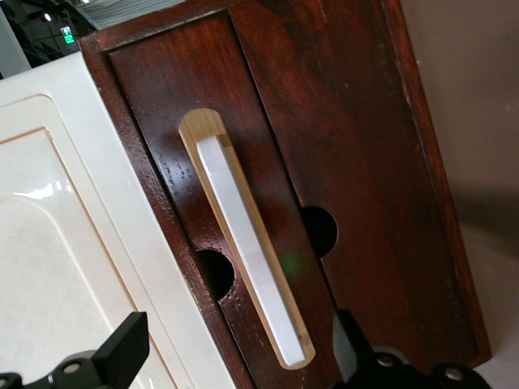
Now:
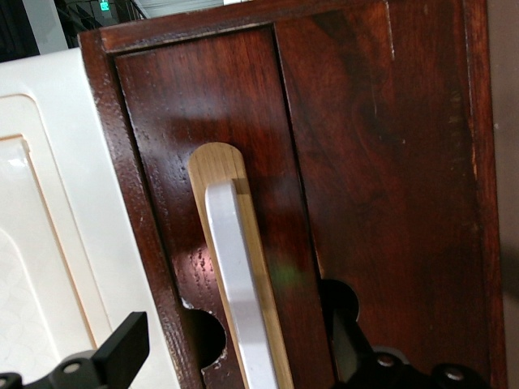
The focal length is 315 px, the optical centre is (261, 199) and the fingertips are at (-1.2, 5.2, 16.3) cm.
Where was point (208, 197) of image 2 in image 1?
[200, 152]
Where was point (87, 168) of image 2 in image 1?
[101, 145]
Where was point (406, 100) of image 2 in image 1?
[342, 52]
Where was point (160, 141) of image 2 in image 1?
[155, 115]
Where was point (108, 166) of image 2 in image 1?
[117, 142]
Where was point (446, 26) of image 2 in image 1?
out of view
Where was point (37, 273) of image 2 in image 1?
[74, 240]
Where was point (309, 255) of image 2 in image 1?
[288, 190]
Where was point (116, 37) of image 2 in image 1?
[107, 38]
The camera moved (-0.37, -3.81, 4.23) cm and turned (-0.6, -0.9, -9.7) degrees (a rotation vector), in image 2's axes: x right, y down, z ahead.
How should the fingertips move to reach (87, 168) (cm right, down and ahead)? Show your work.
In image 1: (101, 145)
Lens distortion: small
Without the rotation = (101, 145) rotated by (0.6, 0.9, 9.7) degrees = (118, 116)
Parallax in y = 116 - 168 = -52 px
Pixels from centre = 116 - 199 = -83 px
Depth = (focal length * move down - pixels from centre * move ahead) / parallax = (315 * (-3.81) - (-83) * 4.23) / (-52) = (-1200.15 - (-351.09)) / (-52) = -849.06 / (-52) = 16.3 cm
Right of the camera = (x - centre x) * depth / focal length = (87 - 261) * 16.3 / 315 = -9.0 cm
Down from the camera = (y - centre y) * depth / focal length = (168 - 199) * 16.3 / 315 = -1.6 cm
Offset = (right, down, depth) - fingertips = (-9.0, -1.6, 16.3) - (-1.2, 5.2, 16.3) = (-7.8, -6.8, 0.0) cm
Would the fingertips close on that exact spot? no
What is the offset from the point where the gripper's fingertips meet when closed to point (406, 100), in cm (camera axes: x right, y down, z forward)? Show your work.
In image 1: (342, 52)
Lens distortion: small
Without the rotation = (342, 52) rotated by (0.6, 0.9, 9.7) degrees = (372, 64)
Parallax in y = 64 - 100 = -36 px
Pixels from centre = 64 - 199 = -135 px
Depth = (focal length * move down - pixels from centre * move ahead) / parallax = (315 * (-3.81) - (-135) * 4.23) / (-36) = (-1200.15 - (-571.05)) / (-36) = -629.1 / (-36) = 17.5 cm
Right of the camera = (x - centre x) * depth / focal length = (406 - 261) * 17.5 / 315 = 8.1 cm
Down from the camera = (y - centre y) * depth / focal length = (100 - 199) * 17.5 / 315 = -5.5 cm
Offset = (right, down, depth) - fingertips = (8.1, -5.5, 17.5) - (-1.2, 5.2, 16.3) = (9.3, -10.7, 1.2) cm
Would the fingertips close on that exact spot? no
